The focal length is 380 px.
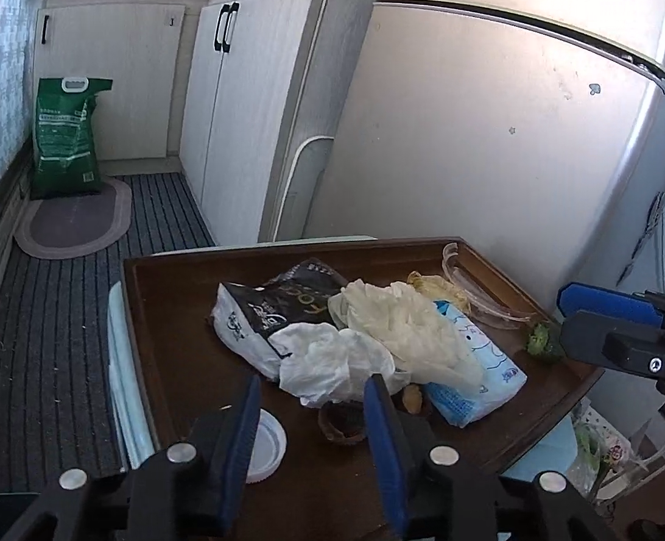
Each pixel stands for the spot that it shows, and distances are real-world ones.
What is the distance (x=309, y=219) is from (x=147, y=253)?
522 millimetres

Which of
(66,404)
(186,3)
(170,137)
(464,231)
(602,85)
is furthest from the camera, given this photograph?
(170,137)

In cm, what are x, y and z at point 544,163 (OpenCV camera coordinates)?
(18.8, -9.6, 28.3)

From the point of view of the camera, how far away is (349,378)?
135 millimetres

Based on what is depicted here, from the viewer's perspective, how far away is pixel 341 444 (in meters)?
0.14

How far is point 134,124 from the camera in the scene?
1.15 m

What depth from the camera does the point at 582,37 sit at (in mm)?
221

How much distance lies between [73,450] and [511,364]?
2.037 ft

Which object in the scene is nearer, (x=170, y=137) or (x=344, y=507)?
(x=344, y=507)

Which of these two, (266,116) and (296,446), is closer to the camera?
(296,446)

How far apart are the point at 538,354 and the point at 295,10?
0.57m

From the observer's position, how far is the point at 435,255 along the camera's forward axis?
0.995 ft

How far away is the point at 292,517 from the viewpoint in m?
0.11

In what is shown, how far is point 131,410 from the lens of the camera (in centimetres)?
14.3

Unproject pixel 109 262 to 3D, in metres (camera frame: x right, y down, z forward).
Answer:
(-0.565, -0.026, 0.834)

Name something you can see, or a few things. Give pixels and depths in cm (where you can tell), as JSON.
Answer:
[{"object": "white bottle cap", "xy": [266, 446], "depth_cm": 13.0}, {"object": "black-and-white snack bag", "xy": [266, 311], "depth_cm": 17.0}, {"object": "blue-and-white tissue pack", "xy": [497, 379], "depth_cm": 18.0}, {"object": "fridge", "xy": [497, 116], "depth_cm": 31.4}, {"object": "clear plastic lid", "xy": [491, 310]}, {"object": "green sack", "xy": [65, 135], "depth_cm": 94.1}]

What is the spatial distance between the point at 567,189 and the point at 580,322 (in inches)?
8.28

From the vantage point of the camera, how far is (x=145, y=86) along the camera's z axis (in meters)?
1.09
